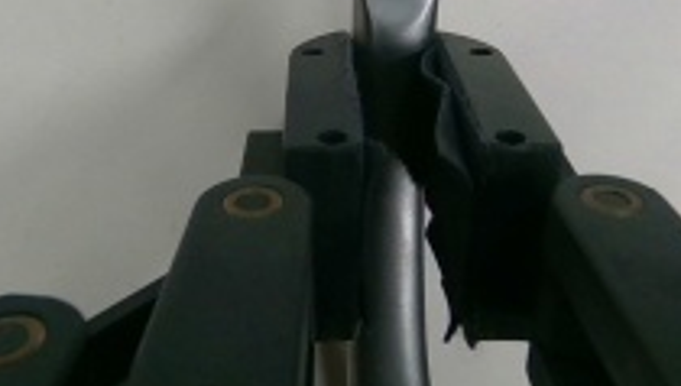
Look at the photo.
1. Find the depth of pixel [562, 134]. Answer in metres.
0.147 metres
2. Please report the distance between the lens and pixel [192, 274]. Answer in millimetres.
65 millimetres
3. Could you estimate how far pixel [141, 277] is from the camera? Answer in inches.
4.8 inches
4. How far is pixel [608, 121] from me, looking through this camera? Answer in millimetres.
151 millimetres
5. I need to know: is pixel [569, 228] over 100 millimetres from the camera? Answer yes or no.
No
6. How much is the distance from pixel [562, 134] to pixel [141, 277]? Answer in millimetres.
89 millimetres
